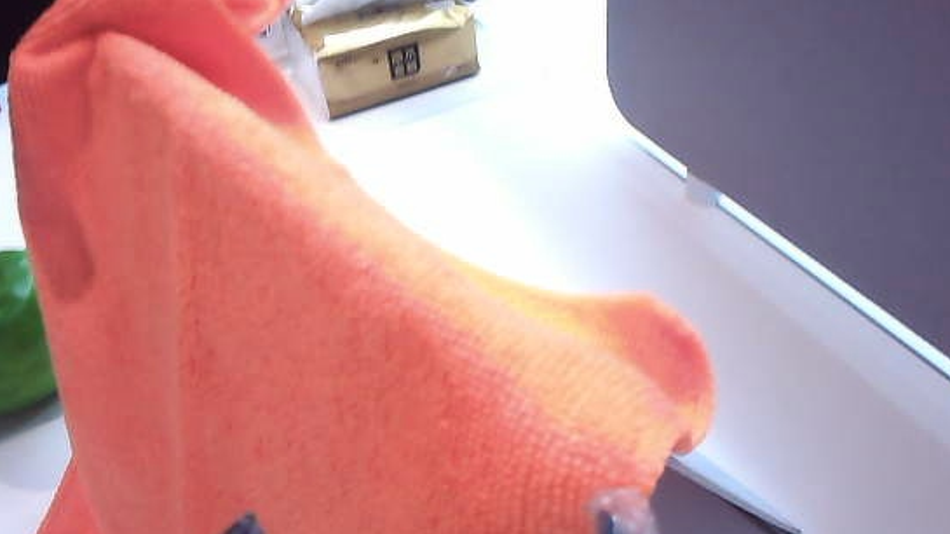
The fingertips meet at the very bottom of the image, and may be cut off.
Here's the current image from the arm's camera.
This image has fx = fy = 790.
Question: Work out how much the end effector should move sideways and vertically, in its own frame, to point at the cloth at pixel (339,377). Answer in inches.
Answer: 1.1 inches left, 1.4 inches down.

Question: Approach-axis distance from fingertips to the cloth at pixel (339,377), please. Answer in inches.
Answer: 2.5 inches.

